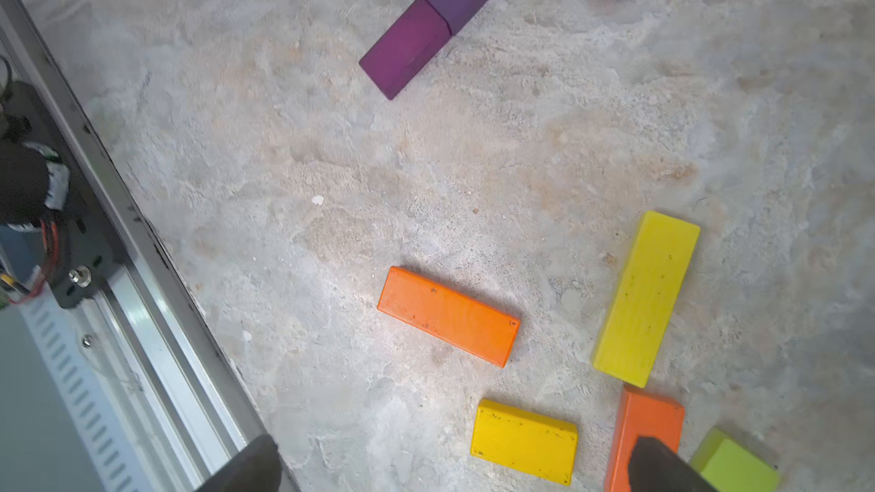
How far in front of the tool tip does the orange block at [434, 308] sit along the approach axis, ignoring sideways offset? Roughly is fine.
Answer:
0.13 m
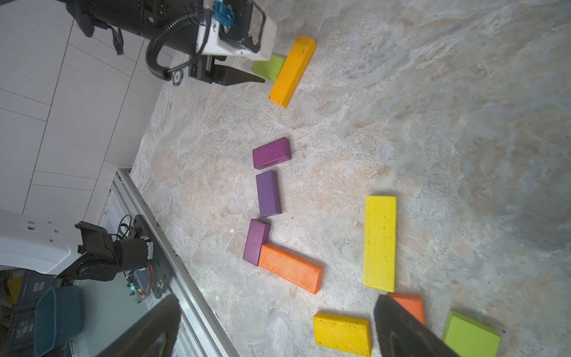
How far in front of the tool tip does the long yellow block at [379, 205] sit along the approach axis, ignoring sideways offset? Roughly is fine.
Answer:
0.12 m
